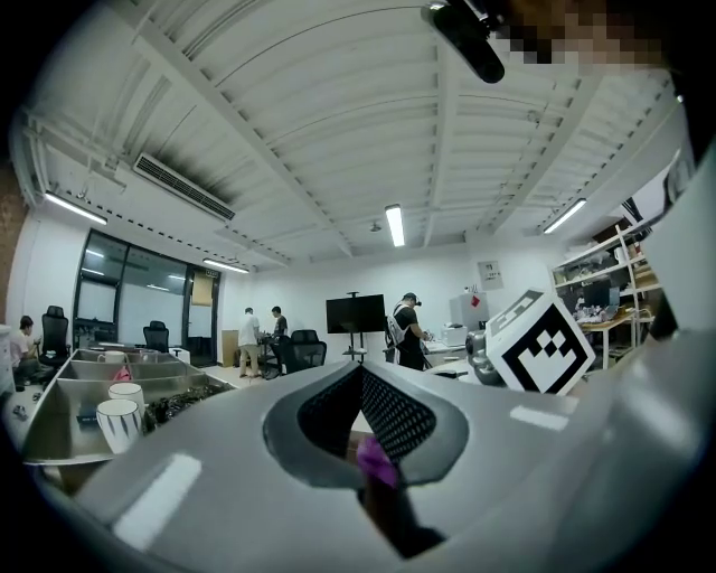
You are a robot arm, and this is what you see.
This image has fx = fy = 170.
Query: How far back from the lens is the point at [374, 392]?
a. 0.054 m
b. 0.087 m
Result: b. 0.087 m
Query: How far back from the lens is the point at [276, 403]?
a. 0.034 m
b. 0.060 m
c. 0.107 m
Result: b. 0.060 m
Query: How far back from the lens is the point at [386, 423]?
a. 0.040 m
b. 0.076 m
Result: b. 0.076 m
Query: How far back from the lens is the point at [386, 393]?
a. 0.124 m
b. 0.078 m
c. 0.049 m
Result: b. 0.078 m
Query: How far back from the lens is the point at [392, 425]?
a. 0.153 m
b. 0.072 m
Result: b. 0.072 m
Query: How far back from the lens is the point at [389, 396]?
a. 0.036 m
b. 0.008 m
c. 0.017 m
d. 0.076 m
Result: d. 0.076 m
